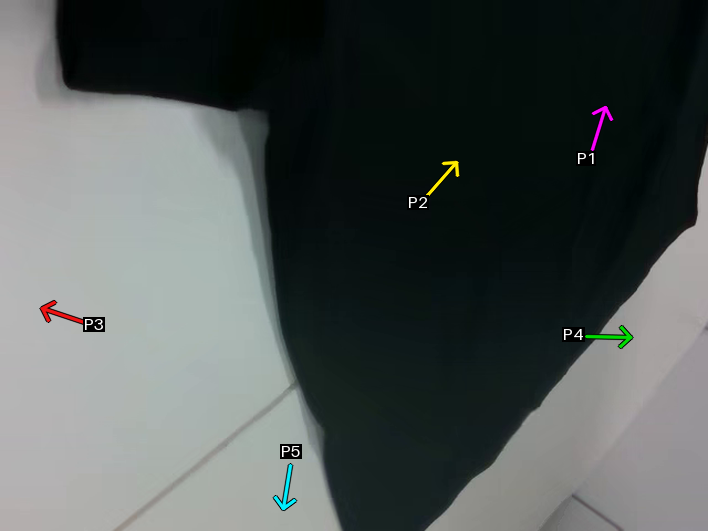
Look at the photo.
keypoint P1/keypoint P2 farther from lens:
Keypoint P1.
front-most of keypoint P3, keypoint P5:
Keypoint P3.
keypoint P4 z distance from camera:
31.0 in.
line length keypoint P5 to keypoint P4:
21.4 in.
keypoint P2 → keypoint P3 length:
8.5 in.
